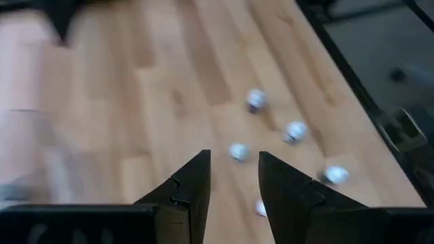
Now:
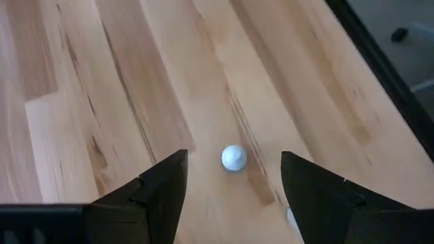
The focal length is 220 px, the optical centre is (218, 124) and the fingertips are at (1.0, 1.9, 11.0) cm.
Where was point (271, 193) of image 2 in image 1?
[275, 125]
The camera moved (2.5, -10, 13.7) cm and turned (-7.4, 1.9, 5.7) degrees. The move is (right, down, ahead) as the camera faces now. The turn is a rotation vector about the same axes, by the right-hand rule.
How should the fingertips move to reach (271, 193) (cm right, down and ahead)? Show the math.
In image 1: (275, 125)
Lens distortion: small
Corrected for the turn = (275, 125) rotated by (7.4, -1.9, -5.7) degrees = (266, 91)
Disparity in y = 91 - 193 = -102 px
Pixels from centre = 91 - 124 = -33 px
Depth = (focal length · move down - pixels from centre · move ahead) / disparity = (220 · (-10) - (-33) · 13.7) / (-102) = (-2200 - (-452.1)) / (-102) = -1747.9 / (-102) = 17.1 cm
Right of the camera = (x - centre x) · depth / focal length = (271 - 218) · 17.1 / 220 = 4.1 cm
Down from the camera = (y - centre y) · depth / focal length = (193 - 124) · 17.1 / 220 = 5.4 cm
Offset = (right, down, depth) - fingertips = (4.1, 5.4, 17.1) - (1.0, 1.9, 11.0) = (3.1, 3.5, 6.1) cm
Would the fingertips close on that exact spot? no
